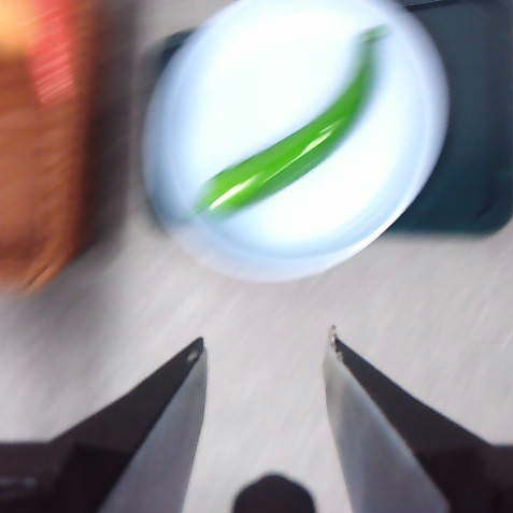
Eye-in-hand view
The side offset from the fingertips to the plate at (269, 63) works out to 0.1 in right.
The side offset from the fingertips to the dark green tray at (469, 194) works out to 4.9 in right.
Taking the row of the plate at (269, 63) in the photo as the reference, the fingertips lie below it.
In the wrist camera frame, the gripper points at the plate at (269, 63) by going up.
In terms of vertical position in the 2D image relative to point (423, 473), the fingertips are further up.
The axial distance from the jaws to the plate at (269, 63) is 10.5 in.
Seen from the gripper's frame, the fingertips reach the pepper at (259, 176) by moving 0.2 in left, 0.2 in up and 8.1 in forward.
